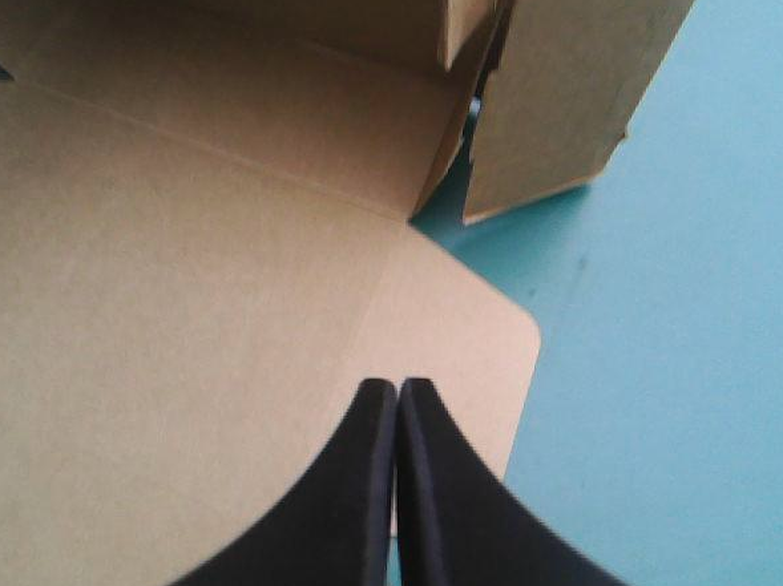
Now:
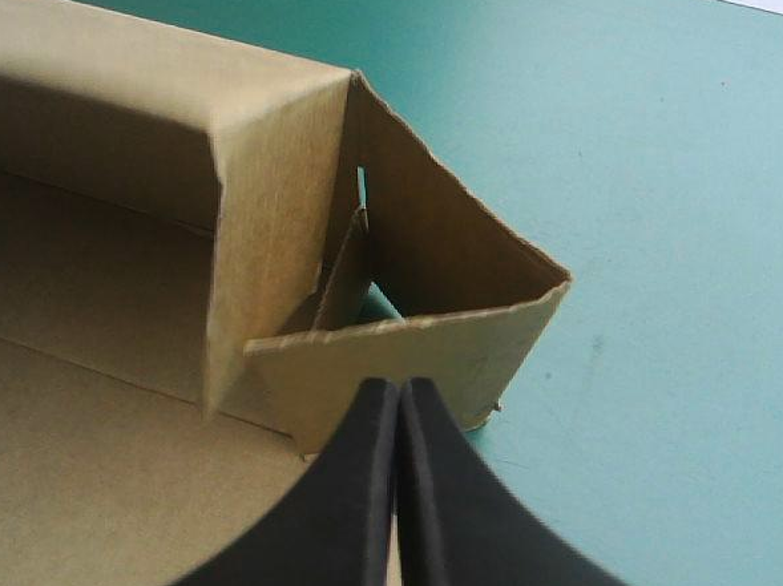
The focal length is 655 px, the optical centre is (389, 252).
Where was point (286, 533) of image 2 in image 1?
on the gripper
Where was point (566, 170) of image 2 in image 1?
hidden
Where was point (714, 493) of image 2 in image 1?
[677, 411]
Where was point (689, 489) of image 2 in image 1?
[654, 407]
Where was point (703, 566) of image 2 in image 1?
[661, 474]
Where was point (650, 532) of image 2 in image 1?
[615, 443]
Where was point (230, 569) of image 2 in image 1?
on the gripper
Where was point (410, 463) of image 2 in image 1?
on the gripper
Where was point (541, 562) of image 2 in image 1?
on the gripper
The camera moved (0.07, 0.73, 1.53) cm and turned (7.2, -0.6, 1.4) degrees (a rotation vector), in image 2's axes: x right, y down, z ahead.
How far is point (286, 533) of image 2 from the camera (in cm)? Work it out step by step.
Match in image 1: it moves with the camera, so can't triangulate
Depth ≈ 7.1 cm
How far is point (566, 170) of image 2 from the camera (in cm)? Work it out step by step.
Match in image 1: hidden, so can't triangulate
Depth ≈ 45.3 cm
